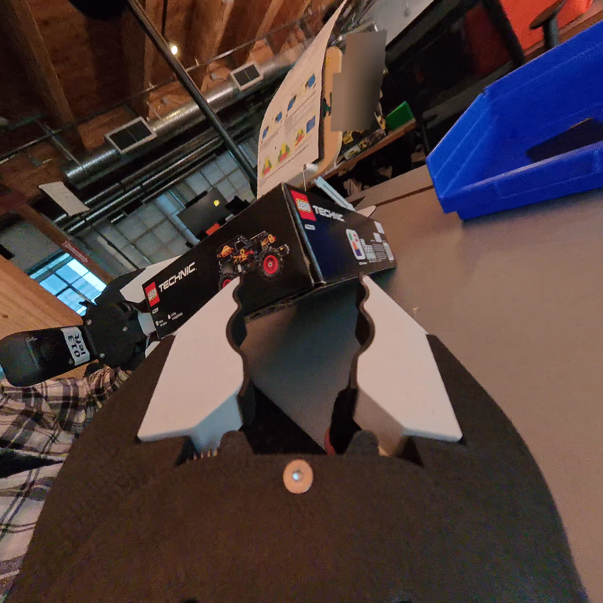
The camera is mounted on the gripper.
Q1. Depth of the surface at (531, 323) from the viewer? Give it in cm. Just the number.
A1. 19.9

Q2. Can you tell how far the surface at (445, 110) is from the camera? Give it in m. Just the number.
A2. 1.278

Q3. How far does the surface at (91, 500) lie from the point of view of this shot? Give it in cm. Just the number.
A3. 4.9

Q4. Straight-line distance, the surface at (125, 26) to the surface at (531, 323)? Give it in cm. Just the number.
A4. 518.0

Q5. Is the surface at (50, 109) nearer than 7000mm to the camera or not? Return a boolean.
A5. true

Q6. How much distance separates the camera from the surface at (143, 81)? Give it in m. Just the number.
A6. 3.807

